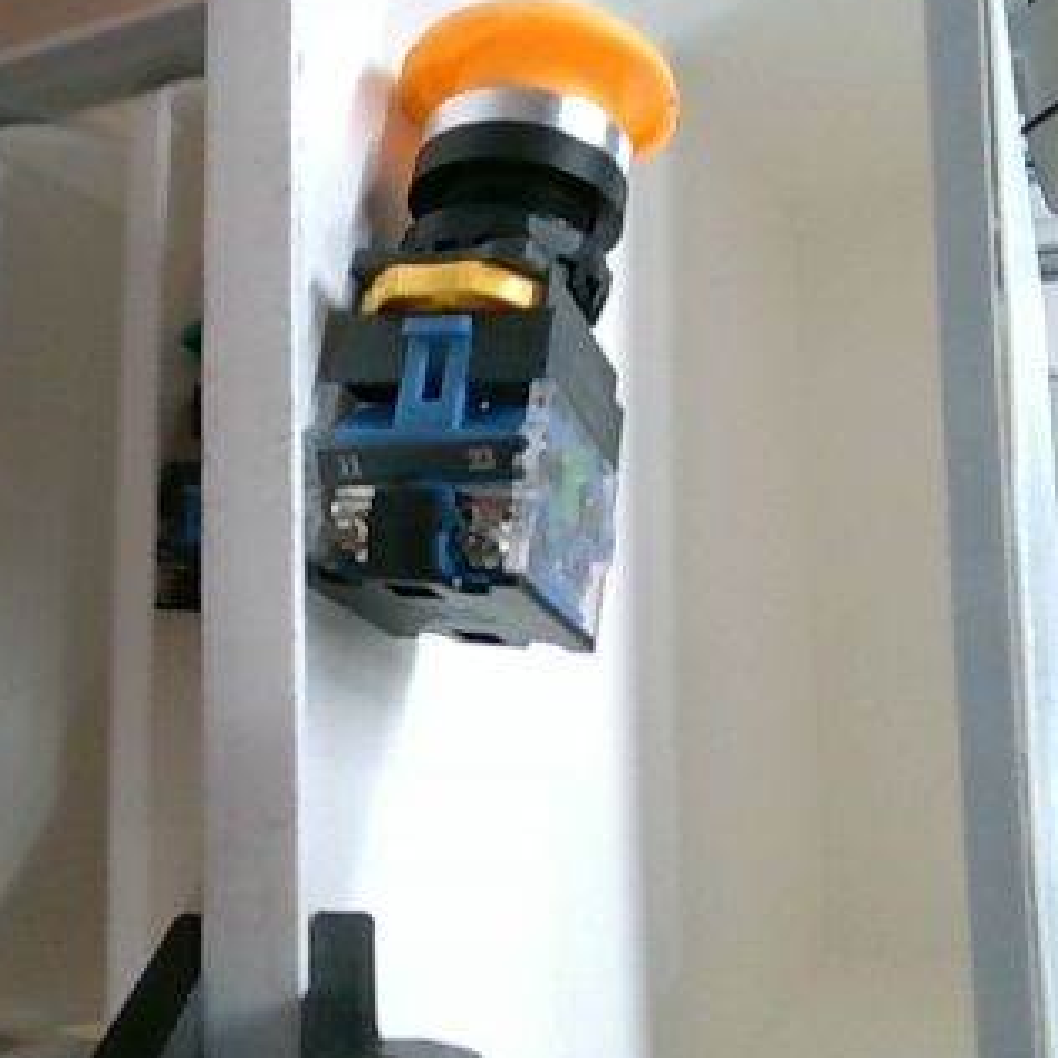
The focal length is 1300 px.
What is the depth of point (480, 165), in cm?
19.6
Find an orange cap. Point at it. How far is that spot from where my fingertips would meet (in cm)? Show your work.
Where the fingertips would meet: pixel (263, 990), depth ≈ 16.4 cm
Orange cap: pixel (560, 48), depth ≈ 19.7 cm
Ahead = object depth - fingertip depth = 19.7 - 16.4 = 3.3 cm
Right of the fingertips ≈ 4.3 cm
Down from the fingertips ≈ -13.1 cm
Straight-line distance = √(ahead² + right² + down²) = √(3.3² + 4.3² + (-13.1)²) = 14.2 cm
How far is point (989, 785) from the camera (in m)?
0.23
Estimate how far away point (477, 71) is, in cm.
20.1
